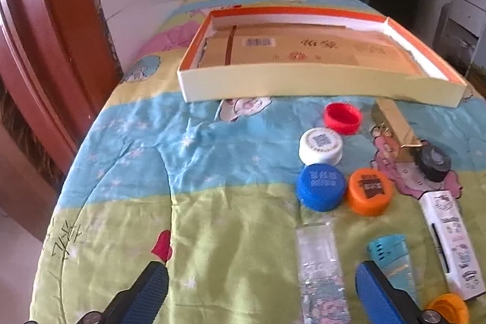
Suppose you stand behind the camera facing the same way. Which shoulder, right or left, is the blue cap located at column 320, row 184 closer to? right
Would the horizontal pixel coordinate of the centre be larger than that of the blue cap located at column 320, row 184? no
